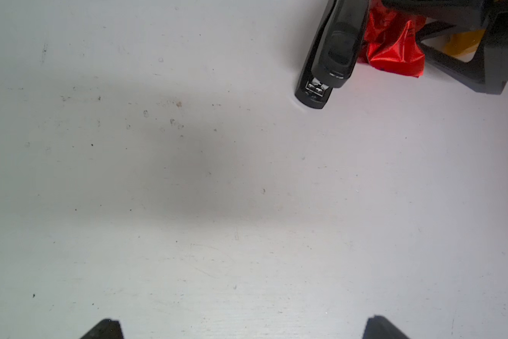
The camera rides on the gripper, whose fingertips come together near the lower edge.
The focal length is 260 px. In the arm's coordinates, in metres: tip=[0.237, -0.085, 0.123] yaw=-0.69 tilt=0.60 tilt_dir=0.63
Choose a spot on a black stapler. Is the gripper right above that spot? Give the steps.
Black stapler: at (339, 36)
Spot straight below the gripper: (222, 267)
Offset right in the image ~ 0.085 m
Offset up in the image ~ 0.167 m
Image right, in the arm's axes = (cos(yaw), sin(yaw)) = (cos(-0.69), sin(-0.69)) = (0.771, -0.637)
Image up, in the arm's axes = (-sin(yaw), cos(yaw)) = (0.637, 0.771)
Move = offset right * image right + offset up * image up = 0.085 * (0.771, -0.637) + 0.167 * (0.637, 0.771) = (0.172, 0.075) m
New position = tip + move = (0.237, -0.085) + (0.172, 0.075) = (0.409, -0.010) m
Length of the move = sqrt(0.172**2 + 0.075**2) = 0.188 m
Lined up (within 0.02 m)? 0.188 >= 0.02, so no
